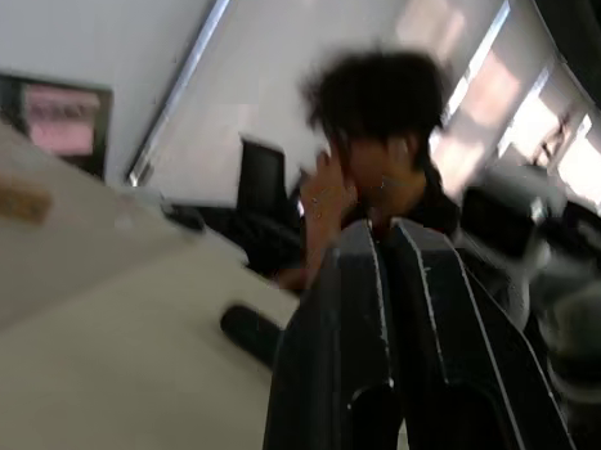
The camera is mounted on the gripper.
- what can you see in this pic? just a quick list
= a person, a pale table, a black chair, a dark rounded object, gripper fingers
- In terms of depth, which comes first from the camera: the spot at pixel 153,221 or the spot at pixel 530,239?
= spot at pixel 530,239
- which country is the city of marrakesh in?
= morocco
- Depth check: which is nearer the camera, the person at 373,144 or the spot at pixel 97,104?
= person at 373,144
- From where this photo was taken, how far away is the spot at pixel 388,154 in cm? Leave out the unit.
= 85.1
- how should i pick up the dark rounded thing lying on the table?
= open the jaws, line them up across its narrow side and grip it gently so it doesn't roll.
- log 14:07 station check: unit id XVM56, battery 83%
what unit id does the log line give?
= XVM56
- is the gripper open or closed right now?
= it looks closed or nearly so, with the two black fingers close together.
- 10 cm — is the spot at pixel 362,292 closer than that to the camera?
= Yep.
